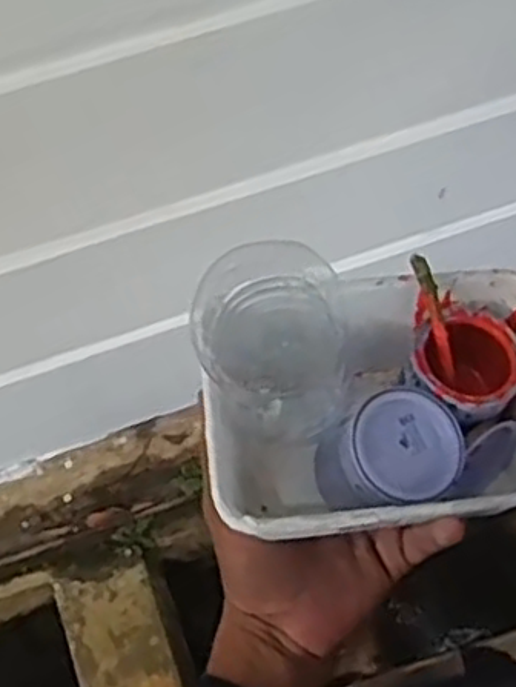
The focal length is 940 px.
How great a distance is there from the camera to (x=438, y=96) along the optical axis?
130.2 centimetres

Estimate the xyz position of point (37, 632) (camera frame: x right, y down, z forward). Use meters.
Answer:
(-0.400, 0.524, 1.729)

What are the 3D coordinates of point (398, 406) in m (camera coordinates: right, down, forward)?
(0.068, 0.030, 0.453)

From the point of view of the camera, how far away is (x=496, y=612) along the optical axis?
2095 millimetres

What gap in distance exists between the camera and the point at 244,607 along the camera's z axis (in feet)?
1.62

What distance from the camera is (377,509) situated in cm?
41.5

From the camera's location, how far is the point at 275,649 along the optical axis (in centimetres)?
48.8

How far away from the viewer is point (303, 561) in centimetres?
49.1

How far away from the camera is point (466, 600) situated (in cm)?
211.5

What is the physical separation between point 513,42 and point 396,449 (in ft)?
3.01

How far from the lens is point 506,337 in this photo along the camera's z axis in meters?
0.48

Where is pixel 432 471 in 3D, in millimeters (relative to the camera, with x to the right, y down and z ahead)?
(83, 60, 445)

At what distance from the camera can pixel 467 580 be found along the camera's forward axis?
211.0 cm
